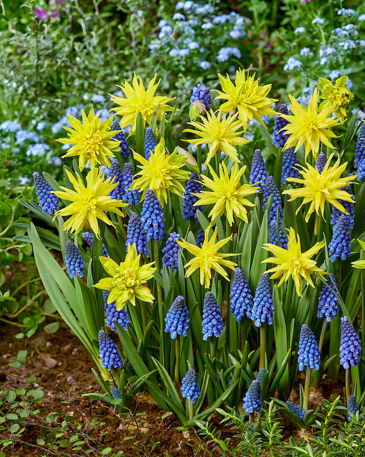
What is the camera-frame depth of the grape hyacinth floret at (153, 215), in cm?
212.7
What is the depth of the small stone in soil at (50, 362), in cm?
316.4
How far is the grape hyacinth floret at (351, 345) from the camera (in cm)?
204.5
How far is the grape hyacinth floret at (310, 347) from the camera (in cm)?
207.4
